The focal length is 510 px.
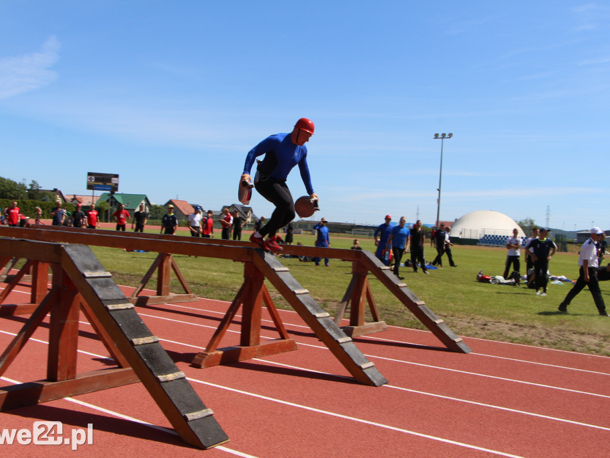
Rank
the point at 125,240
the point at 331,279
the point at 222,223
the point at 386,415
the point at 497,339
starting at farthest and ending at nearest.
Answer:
1. the point at 222,223
2. the point at 331,279
3. the point at 497,339
4. the point at 125,240
5. the point at 386,415

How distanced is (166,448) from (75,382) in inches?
56.7

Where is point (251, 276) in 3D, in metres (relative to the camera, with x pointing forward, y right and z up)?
(6.26, -0.65, -0.58)

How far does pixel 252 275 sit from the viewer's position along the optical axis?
626 centimetres

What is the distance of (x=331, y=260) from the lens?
2340cm

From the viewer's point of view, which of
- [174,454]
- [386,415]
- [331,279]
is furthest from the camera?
[331,279]

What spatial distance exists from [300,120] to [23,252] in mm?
3193

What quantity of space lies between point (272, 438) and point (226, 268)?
1386cm

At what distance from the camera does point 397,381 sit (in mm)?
5605

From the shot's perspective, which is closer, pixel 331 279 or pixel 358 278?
pixel 358 278

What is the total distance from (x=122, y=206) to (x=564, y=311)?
57.3 feet

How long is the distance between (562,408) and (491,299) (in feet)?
26.3

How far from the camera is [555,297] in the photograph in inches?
532

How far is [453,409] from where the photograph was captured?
4730 mm

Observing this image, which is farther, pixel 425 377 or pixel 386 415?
pixel 425 377

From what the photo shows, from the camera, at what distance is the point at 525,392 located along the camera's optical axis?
17.7 feet

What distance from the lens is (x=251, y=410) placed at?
174 inches

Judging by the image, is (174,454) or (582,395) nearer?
(174,454)

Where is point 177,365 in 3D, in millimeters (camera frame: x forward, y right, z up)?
(5773, -1435, -1539)

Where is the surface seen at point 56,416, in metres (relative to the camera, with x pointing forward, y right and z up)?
(4.06, -1.96, -1.47)

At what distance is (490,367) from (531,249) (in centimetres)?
859

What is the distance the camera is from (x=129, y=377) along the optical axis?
4.94 m

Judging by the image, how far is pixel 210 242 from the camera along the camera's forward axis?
7.59 m
